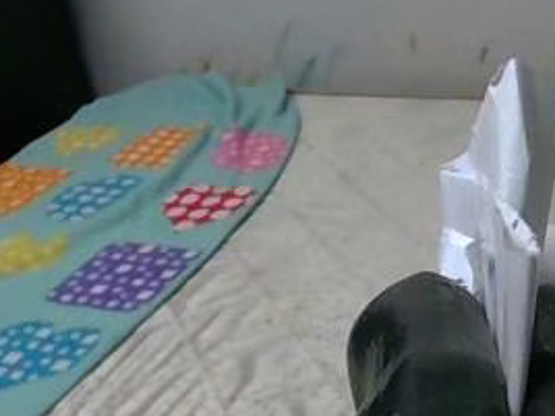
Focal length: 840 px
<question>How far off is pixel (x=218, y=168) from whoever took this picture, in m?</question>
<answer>1.260 metres</answer>
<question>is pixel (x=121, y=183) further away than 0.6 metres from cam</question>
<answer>yep</answer>
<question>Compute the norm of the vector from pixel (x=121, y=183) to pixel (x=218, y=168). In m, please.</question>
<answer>0.138 metres</answer>
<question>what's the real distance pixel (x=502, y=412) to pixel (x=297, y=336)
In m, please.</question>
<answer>0.803 metres</answer>
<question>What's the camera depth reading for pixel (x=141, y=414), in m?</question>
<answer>0.792 metres</answer>
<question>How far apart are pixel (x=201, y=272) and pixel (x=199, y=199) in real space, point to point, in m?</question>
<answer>0.190 metres</answer>
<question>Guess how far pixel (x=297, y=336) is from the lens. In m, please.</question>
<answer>0.859 metres</answer>
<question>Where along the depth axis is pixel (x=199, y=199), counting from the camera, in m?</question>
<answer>1.181 metres</answer>
